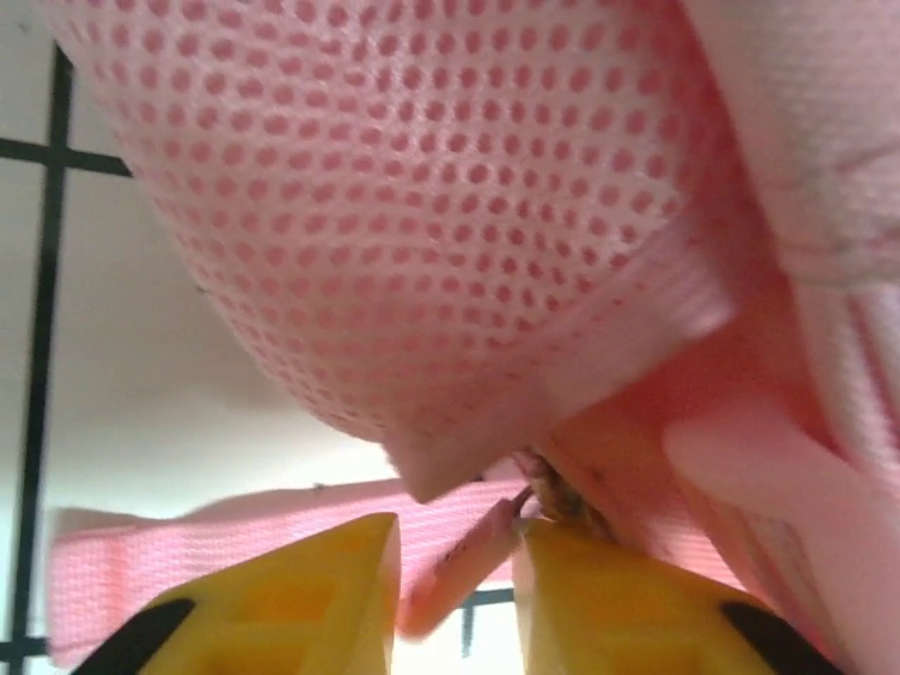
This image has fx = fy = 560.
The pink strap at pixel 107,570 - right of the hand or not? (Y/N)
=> N
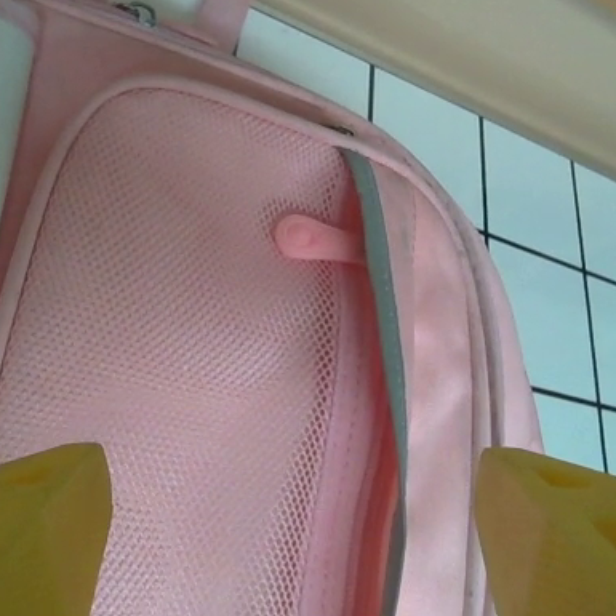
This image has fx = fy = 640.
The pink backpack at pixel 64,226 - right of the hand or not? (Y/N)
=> N
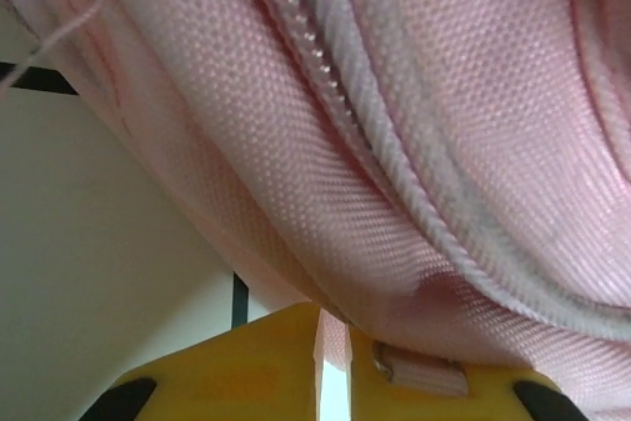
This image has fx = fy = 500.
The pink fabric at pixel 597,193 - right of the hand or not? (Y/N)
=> Y
